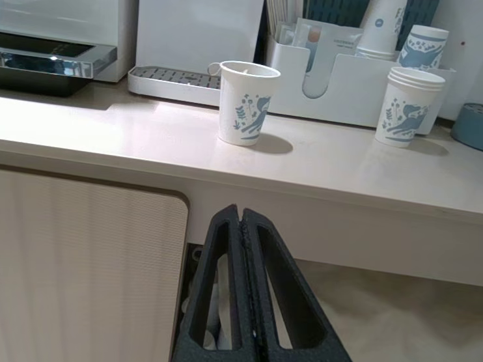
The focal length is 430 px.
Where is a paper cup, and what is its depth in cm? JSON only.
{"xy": [421, 53], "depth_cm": 63.1}
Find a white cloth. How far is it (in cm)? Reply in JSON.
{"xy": [467, 352], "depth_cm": 74.1}
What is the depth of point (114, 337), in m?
0.61
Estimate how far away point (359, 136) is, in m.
0.64
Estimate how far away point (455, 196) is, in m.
0.51
